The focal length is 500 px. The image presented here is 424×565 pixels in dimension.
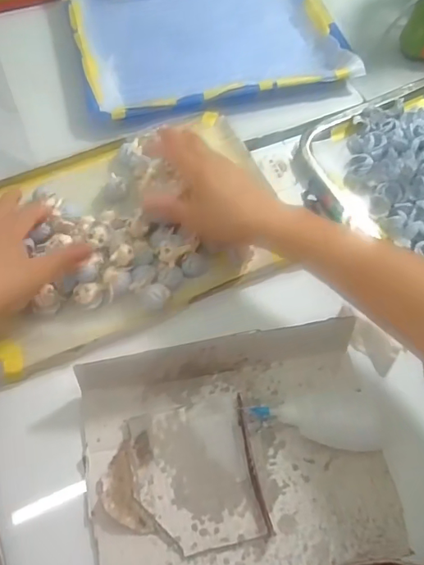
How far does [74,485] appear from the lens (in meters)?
0.40

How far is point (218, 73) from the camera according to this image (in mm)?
609

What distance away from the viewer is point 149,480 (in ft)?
1.33

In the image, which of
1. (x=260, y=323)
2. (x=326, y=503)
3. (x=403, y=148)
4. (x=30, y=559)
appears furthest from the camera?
(x=403, y=148)

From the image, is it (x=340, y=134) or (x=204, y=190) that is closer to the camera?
(x=204, y=190)

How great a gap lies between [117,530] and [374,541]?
193mm

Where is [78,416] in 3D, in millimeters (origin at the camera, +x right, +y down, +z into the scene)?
(-110, 107, 420)

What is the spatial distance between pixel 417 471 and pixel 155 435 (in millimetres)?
215

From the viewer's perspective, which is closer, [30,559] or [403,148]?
[30,559]

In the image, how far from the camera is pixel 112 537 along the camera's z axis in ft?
1.28

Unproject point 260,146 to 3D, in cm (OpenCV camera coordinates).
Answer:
(5.6, -16.0, 56.9)

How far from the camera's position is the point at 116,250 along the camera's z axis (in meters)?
0.45

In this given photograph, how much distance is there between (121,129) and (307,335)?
0.30 metres

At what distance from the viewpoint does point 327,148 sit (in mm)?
561

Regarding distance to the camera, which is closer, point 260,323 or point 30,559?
point 30,559

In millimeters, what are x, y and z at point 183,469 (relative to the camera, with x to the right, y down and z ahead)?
(-23, 145, 414)

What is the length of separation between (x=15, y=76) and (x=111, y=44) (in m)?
0.13

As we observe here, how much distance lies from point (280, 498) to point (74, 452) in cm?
16.5

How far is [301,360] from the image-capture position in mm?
454

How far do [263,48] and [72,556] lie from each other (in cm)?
58.7

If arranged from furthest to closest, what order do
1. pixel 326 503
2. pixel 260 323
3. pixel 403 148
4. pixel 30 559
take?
pixel 403 148, pixel 260 323, pixel 326 503, pixel 30 559

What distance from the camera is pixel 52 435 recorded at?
0.41 m

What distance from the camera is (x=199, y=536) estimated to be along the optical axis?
39.6 cm
